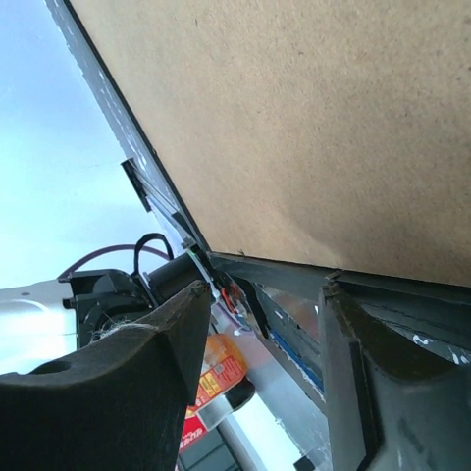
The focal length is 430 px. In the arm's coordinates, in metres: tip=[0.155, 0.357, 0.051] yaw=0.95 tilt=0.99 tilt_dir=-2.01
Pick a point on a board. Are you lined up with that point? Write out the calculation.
Board: pixel (406, 128)
Spot straight below the gripper: (327, 249)
Gap right in the picture ≈ 0.017 m
Gap up in the picture ≈ 0.075 m
Picture right, in the arm's axes = (cos(yaw), sin(yaw)) = (cos(0.95), sin(0.95)) = (0.582, 0.813)
Picture up, in the arm's axes = (-sin(yaw), cos(yaw)) = (-0.813, 0.582)
Move = gap right * picture right + gap up * picture up = 0.017 * (0.582, 0.813) + 0.075 * (-0.813, 0.582) = (-0.051, 0.057) m
New position = tip + move = (0.155, 0.357) + (-0.051, 0.057) = (0.104, 0.414) m
Length of the move = sqrt((-0.051)^2 + 0.057^2) = 0.076 m
Lined up (within 0.02 m)? 0.076 >= 0.02, so no
